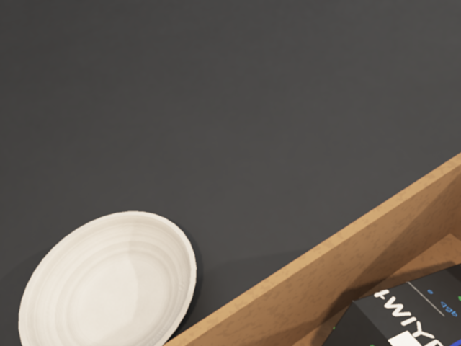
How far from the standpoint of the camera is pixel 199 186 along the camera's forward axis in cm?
31.1

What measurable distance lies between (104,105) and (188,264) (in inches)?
9.25

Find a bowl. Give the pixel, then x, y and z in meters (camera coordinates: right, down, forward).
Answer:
(111, 285), at (-0.077, 0.073, 0.259)

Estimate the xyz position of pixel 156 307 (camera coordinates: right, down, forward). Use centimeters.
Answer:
(-4.5, 8.2, 24.3)

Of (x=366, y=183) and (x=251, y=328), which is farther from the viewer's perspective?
(x=366, y=183)

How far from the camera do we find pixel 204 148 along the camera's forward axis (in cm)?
34.0

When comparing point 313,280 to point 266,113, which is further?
point 266,113

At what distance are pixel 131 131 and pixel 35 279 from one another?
0.17 metres

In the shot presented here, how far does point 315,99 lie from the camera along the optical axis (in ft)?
1.18

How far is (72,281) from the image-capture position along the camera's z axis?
0.858ft

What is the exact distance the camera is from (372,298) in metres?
0.15

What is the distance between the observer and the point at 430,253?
0.781 ft

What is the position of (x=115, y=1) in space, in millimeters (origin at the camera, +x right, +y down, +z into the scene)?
(-172, -257, 596)

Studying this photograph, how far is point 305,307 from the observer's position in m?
0.19

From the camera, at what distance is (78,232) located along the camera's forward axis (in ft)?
0.88

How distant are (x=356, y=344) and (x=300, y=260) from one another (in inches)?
1.52

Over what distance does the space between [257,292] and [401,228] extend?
0.09 m

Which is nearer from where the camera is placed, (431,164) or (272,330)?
(272,330)
